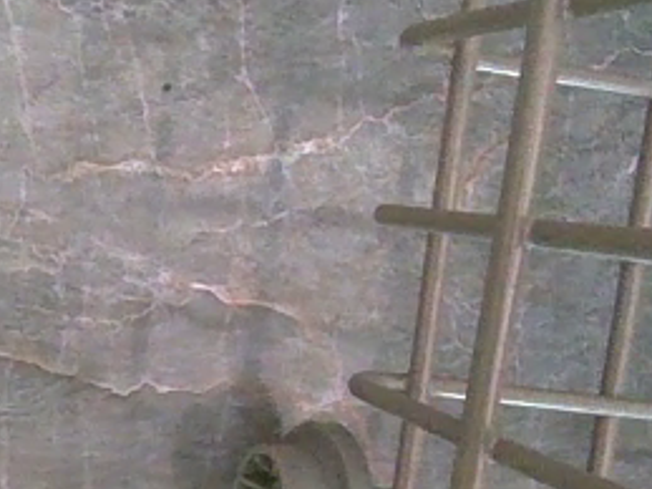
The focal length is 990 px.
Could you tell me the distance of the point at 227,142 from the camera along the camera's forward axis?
0.20 metres

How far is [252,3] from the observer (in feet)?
0.65

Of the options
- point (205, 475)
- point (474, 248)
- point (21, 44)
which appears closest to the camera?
point (21, 44)

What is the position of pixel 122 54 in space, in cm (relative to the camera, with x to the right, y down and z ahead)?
(-3.9, -3.6, 18.8)

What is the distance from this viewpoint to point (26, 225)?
0.596ft

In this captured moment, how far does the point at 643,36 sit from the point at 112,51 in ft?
0.41

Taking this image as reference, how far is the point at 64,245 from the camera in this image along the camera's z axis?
185 mm

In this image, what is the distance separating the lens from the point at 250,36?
19.9cm

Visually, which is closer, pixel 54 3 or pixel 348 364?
pixel 54 3

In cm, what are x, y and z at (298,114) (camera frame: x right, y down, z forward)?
(-0.6, -2.6, 20.5)

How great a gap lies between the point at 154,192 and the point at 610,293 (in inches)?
4.56

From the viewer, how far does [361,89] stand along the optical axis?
0.21 m

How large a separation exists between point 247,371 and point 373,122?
5.8cm

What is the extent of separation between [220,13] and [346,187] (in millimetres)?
44

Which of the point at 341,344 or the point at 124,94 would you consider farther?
the point at 341,344

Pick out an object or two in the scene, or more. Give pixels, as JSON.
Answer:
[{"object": "silvery wire dish rack", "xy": [509, 253]}]

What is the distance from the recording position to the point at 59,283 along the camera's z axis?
185 mm

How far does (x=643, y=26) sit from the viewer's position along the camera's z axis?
242 mm
